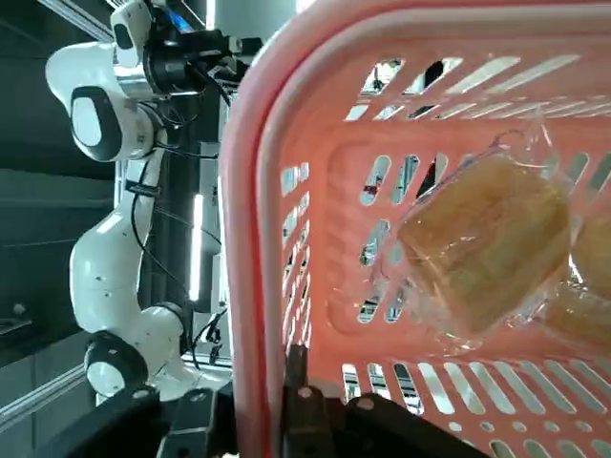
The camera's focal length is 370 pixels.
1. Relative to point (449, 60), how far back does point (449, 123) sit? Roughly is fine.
125mm
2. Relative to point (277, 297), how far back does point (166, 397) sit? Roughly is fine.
604mm
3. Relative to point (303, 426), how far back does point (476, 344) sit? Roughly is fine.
173mm
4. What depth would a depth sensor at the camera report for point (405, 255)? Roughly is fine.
267mm
